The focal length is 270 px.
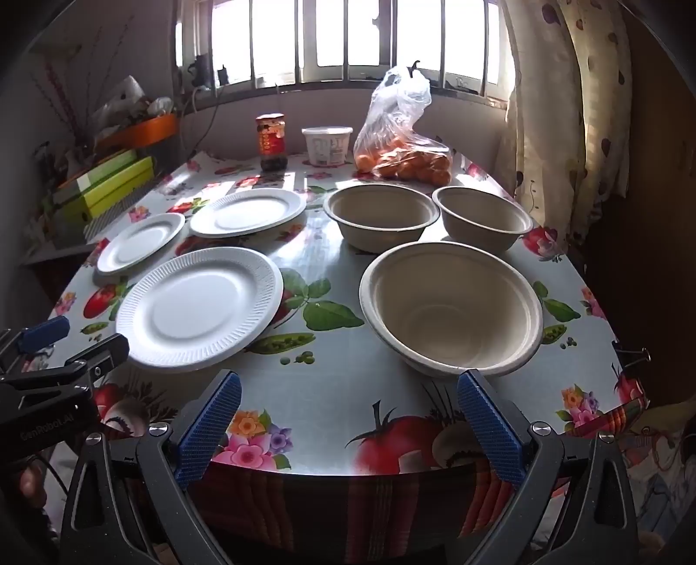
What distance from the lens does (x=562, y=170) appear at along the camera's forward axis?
399mm

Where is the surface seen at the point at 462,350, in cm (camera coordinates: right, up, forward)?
(8.9, -4.2, 19.0)

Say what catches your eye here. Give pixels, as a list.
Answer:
- curtain (561, 109)

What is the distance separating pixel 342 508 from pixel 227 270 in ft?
0.81

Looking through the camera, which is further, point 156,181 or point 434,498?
point 156,181

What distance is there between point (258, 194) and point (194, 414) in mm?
413

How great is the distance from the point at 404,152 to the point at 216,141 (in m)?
0.62

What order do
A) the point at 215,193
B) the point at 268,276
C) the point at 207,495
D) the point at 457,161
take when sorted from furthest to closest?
the point at 457,161 > the point at 215,193 > the point at 268,276 > the point at 207,495

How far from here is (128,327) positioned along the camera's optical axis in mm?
185

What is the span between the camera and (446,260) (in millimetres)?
213

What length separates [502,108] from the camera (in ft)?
1.91

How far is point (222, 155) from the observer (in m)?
0.72

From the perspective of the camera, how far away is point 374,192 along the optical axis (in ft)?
1.10

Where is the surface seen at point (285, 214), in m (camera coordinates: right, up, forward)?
(-0.087, 0.115, 0.357)

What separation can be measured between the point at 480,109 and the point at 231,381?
904 millimetres

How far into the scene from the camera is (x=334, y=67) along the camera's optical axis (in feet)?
1.99

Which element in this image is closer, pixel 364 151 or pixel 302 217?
pixel 302 217

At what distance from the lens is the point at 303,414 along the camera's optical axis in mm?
161
